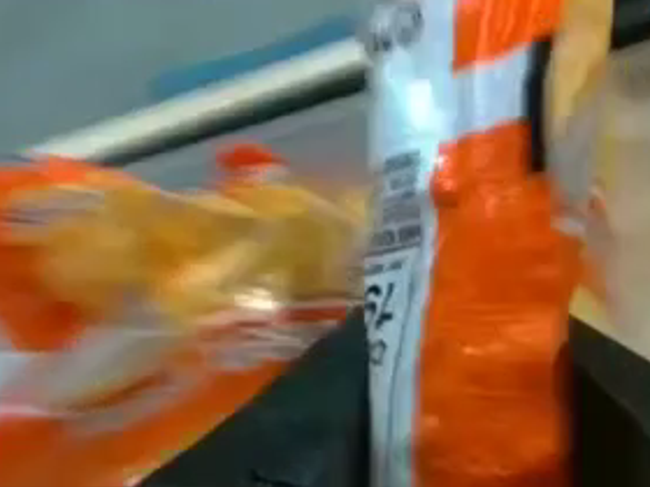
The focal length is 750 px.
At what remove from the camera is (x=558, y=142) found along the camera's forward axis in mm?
76

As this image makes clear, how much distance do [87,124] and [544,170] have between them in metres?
1.300

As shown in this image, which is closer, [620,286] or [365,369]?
[365,369]

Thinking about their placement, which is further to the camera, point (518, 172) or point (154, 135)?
point (154, 135)

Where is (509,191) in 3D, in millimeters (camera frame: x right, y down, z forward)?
(19, -5, 75)

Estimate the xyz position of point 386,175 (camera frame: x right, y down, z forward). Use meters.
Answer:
(0.007, -0.008, 0.082)

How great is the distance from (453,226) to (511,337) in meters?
0.013

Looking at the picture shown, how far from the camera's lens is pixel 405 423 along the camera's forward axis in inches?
2.99

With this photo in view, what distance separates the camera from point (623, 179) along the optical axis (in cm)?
24.8

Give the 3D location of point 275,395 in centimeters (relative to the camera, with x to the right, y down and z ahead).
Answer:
(-0.5, 1.5, 7.8)

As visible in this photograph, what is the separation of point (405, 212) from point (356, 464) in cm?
2.6

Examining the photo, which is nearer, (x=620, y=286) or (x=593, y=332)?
(x=593, y=332)

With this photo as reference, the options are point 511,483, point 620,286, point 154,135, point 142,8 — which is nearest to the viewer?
point 511,483

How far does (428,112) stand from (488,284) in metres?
0.019

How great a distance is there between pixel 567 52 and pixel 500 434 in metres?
0.040

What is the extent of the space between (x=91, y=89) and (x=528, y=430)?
133.9cm

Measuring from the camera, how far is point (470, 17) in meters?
0.078

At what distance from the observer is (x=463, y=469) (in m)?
0.074

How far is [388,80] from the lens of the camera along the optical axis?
0.083m

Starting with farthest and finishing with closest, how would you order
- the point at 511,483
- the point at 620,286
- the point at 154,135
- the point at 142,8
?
the point at 142,8, the point at 154,135, the point at 620,286, the point at 511,483

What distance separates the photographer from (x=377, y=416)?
79 mm

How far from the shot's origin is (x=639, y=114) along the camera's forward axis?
0.255 metres

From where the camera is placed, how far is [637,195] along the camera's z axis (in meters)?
0.246
